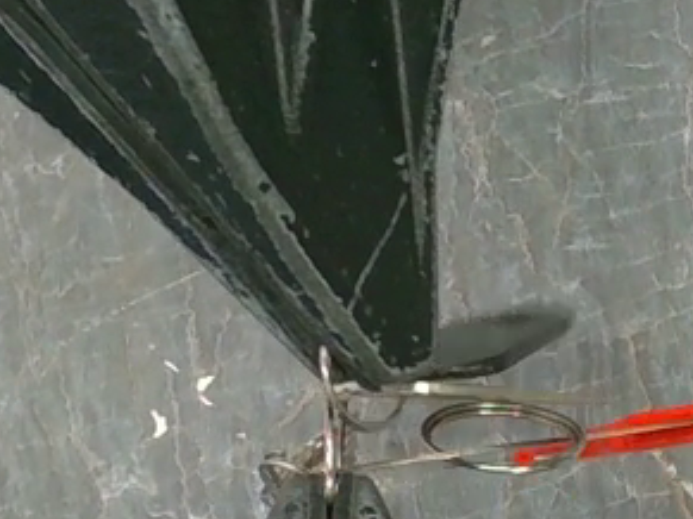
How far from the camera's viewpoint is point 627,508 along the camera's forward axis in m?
0.297

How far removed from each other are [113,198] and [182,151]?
1.079ft

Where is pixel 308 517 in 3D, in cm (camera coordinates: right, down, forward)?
(-0.5, 3.1, 12.3)

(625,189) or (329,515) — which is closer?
(329,515)

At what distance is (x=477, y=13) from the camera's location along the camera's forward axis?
14.27 inches

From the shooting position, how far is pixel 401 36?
0.125 meters

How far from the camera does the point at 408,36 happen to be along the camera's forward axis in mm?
125

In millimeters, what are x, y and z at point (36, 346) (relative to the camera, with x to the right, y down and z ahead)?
(-129, 37, 428)

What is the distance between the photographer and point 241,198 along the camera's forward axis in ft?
0.359

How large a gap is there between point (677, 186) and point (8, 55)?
24.6 centimetres

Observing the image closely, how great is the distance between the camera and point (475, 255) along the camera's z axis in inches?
13.39

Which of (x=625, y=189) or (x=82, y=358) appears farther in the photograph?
(x=82, y=358)

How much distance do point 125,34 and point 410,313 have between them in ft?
0.165

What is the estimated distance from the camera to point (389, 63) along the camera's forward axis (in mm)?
124

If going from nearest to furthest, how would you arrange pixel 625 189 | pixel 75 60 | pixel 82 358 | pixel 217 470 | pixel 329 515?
pixel 75 60 → pixel 329 515 → pixel 625 189 → pixel 217 470 → pixel 82 358

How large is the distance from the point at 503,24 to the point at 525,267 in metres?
0.085

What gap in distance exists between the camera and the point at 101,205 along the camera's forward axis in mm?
428

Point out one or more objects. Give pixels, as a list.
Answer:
- keyring (503,436)
- red tag (644,427)
